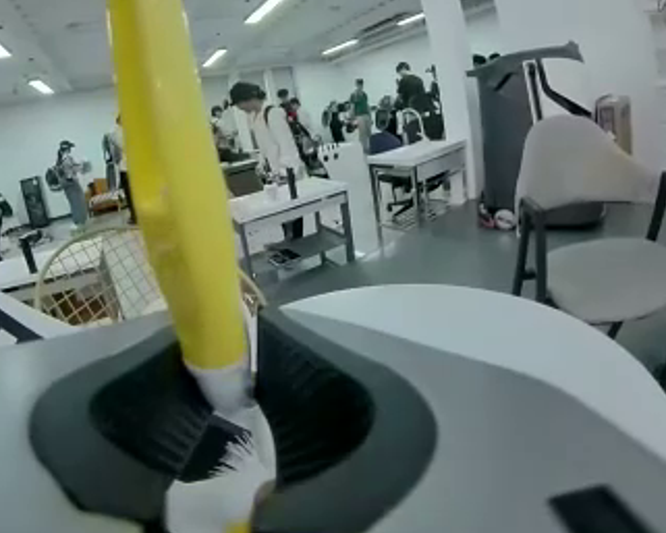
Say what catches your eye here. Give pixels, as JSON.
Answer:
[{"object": "yellow-handled brush", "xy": [164, 173]}]

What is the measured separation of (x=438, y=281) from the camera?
5.795ft

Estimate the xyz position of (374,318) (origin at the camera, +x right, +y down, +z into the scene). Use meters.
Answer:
(0.057, 0.071, 0.458)

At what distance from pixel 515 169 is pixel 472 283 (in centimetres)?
80.4

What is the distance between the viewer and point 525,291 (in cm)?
149.8

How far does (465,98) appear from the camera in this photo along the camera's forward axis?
2.259 meters

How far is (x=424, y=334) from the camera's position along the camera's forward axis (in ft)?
1.364

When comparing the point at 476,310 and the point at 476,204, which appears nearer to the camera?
the point at 476,310

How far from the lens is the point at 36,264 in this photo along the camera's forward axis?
1.061m

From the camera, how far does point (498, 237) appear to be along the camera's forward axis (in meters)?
2.009

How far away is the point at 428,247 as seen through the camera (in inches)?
84.11

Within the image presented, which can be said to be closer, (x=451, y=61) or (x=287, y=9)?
(x=451, y=61)

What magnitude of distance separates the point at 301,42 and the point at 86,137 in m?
4.366

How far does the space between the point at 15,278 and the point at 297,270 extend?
167.0cm

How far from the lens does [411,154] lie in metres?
2.283

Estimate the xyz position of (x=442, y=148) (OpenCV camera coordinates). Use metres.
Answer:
(0.861, -0.833, 2.282)

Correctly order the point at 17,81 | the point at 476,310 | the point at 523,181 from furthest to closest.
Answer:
the point at 17,81 > the point at 523,181 > the point at 476,310

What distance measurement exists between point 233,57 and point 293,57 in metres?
0.997
